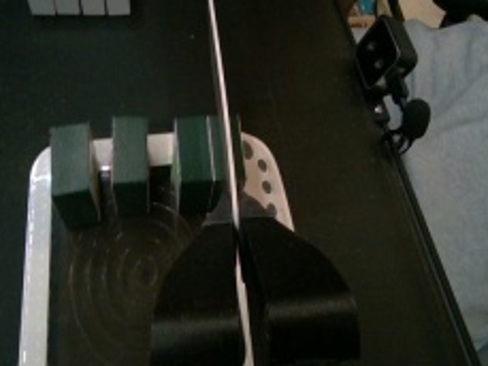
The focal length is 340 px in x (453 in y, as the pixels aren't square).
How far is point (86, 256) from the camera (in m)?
0.210
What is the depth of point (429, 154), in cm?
49.9
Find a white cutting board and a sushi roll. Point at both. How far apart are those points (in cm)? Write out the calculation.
White cutting board: at (84, 318), depth ~ 19.7 cm
Sushi roll: at (133, 173), depth ~ 19.7 cm
Difference across the image ~ 7.1 cm
Depth difference = 19.7 - 19.7 = 0.0 cm
Straight-line distance = sqrt(difference across the image**2 + depth difference**2) = sqrt(7.1**2 + 0.0**2) = 7.1 cm
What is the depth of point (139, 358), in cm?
7.4
